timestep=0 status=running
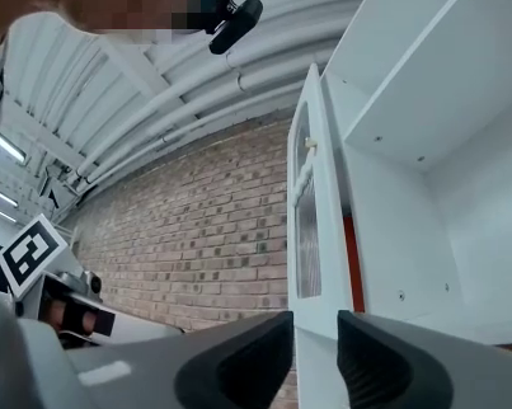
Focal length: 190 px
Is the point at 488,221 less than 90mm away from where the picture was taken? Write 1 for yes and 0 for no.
0
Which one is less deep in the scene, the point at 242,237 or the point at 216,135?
the point at 242,237
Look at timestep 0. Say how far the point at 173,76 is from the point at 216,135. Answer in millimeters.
approx. 692mm
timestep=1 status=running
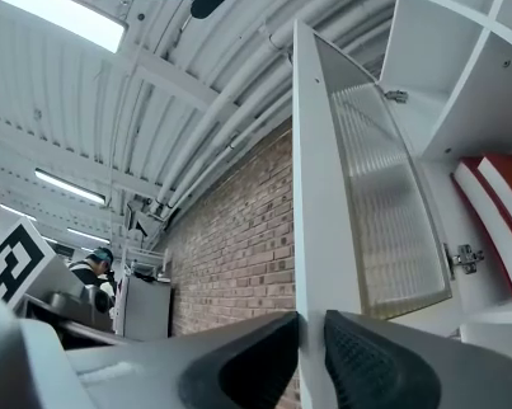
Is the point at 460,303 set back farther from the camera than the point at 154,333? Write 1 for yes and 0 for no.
0
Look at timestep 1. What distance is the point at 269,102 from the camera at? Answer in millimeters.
approx. 1274mm
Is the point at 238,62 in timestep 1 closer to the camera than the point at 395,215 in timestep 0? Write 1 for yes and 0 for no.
0
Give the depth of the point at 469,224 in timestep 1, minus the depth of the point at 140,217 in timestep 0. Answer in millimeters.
-1323mm
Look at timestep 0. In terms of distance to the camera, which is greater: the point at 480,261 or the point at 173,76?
the point at 173,76
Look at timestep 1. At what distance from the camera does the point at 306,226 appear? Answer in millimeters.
approx. 119mm
